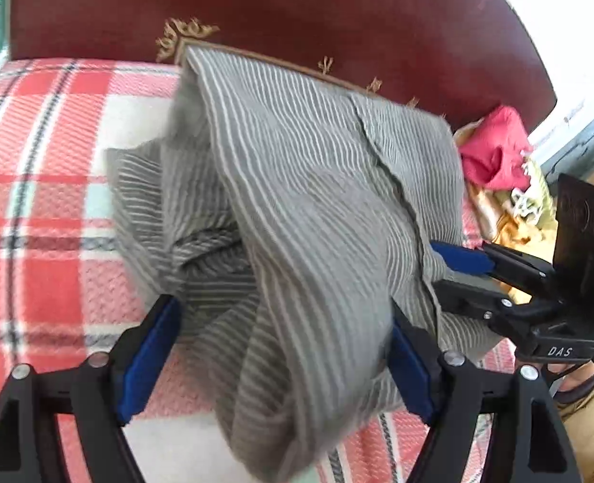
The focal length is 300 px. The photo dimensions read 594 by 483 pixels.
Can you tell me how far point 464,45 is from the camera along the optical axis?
27.0 centimetres

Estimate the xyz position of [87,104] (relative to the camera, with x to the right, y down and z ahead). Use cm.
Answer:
(-15.0, -9.7, 15.5)

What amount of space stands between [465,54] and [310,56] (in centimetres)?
22.1

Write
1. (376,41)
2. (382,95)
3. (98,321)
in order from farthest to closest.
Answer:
(382,95)
(376,41)
(98,321)

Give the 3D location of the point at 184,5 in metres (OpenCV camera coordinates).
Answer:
(-0.097, -0.210, 0.186)

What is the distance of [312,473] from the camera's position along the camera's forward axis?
5.04 inches

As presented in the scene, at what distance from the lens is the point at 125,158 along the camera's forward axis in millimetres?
144

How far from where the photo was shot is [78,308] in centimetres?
11.3

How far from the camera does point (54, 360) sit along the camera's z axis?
0.097 m

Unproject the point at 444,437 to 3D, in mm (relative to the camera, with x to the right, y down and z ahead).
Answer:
(33, 43, 49)

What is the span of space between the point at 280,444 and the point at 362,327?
49mm

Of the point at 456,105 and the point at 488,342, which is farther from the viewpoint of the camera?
the point at 456,105

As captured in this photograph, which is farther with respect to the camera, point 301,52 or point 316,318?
point 301,52

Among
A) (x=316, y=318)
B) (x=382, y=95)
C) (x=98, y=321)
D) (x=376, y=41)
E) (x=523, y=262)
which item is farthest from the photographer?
(x=382, y=95)

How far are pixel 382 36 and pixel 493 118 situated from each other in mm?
290

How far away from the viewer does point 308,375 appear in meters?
0.079

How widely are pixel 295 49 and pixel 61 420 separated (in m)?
0.342

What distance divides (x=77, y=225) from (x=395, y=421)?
0.744 ft

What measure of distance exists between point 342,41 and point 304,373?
29.7cm

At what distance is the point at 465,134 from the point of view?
0.423 m

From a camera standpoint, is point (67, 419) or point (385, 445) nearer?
point (67, 419)

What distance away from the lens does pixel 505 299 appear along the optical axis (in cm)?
13.4

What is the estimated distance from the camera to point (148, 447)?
0.099 metres
